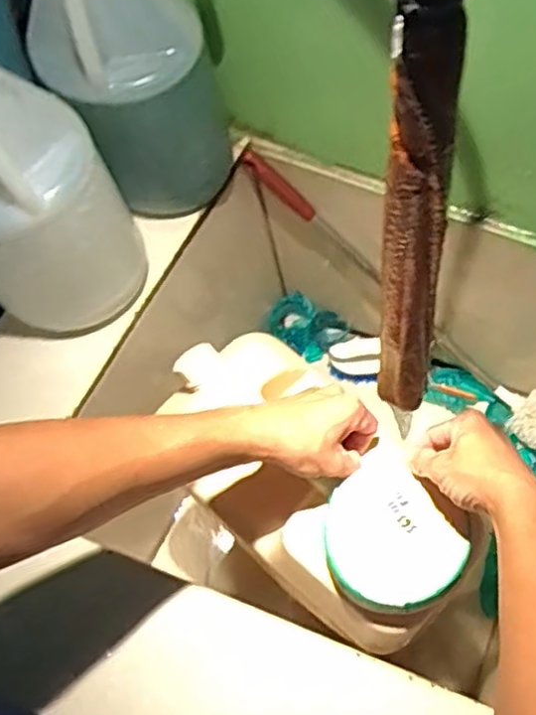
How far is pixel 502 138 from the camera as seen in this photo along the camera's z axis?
618 mm

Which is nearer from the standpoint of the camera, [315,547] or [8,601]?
[315,547]

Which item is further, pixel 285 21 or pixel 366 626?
pixel 285 21

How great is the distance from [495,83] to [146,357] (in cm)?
78.6

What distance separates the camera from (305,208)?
0.869 metres

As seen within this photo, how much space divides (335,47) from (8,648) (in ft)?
2.177

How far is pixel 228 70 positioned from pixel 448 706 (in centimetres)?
69.3

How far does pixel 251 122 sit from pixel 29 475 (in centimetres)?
57.4

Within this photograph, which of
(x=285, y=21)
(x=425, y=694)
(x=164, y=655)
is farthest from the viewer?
(x=285, y=21)

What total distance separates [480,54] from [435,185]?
25.5 cm

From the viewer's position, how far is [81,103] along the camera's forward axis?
0.657 metres

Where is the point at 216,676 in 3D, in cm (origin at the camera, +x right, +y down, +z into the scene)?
(-3.8, 27.8, 57.7)

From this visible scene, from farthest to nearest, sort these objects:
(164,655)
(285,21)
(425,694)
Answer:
1. (285,21)
2. (164,655)
3. (425,694)

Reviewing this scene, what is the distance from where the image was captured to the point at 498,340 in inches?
40.24

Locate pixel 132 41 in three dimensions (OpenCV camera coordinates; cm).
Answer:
(-10.3, -26.8, 64.2)

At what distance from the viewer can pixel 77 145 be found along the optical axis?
0.611m

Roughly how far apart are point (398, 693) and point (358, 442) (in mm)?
219

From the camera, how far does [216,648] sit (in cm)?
58.6

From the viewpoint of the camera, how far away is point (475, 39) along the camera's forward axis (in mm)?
535

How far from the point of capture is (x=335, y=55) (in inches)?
29.05

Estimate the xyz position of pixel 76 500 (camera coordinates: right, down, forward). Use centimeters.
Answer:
(-10.8, 8.9, 43.3)

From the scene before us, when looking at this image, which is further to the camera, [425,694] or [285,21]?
[285,21]

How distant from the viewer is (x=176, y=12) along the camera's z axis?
25.60 inches
